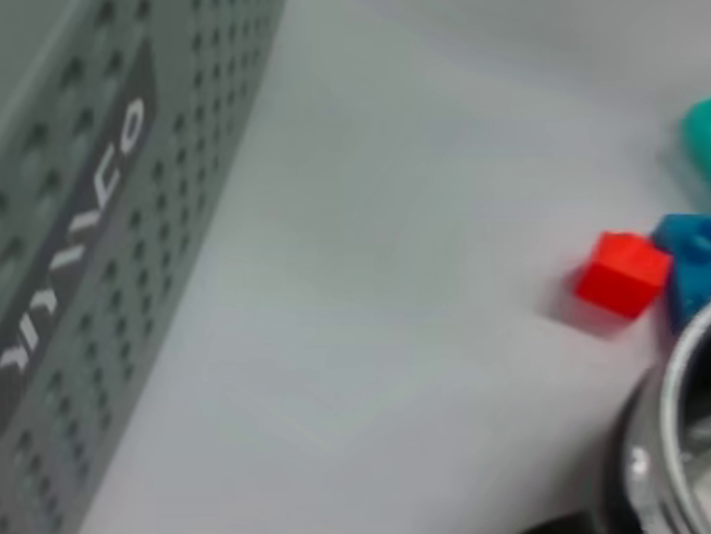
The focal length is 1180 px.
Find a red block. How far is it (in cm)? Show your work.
Position in the image: (622, 279)
Endpoints: (608, 309), (644, 238)
Size in pixels = sqrt((644 - 608)^2 + (309 - 238)^2) = 80 px
Physical size ≈ 1.8 cm
Distance from the camera = focal length * physical size / size in pixels = 1180 * 1.8 / 80 = 26.6 cm
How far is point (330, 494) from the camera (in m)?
0.251
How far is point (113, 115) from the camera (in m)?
0.169
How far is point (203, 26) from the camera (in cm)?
20.6
